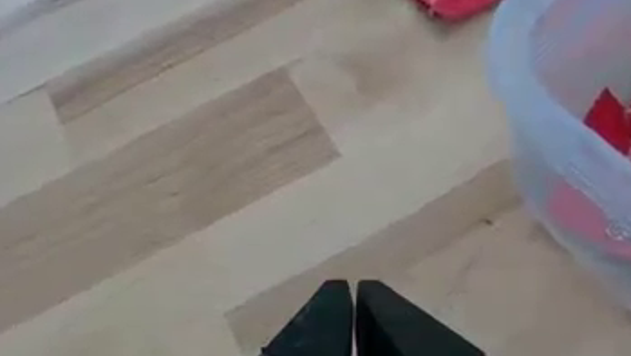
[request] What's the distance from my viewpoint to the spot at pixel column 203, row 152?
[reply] 8.1 in, roughly.
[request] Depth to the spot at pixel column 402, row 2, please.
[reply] Depth: 9.0 in.
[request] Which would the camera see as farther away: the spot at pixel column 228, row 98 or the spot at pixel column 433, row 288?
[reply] The spot at pixel column 228, row 98 is further.
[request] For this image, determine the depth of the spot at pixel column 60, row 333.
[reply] Approximately 7.0 in.
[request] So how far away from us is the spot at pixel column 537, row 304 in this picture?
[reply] It's roughly 6.8 in from the lens.
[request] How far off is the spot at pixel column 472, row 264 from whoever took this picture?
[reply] 7.1 in from the camera.
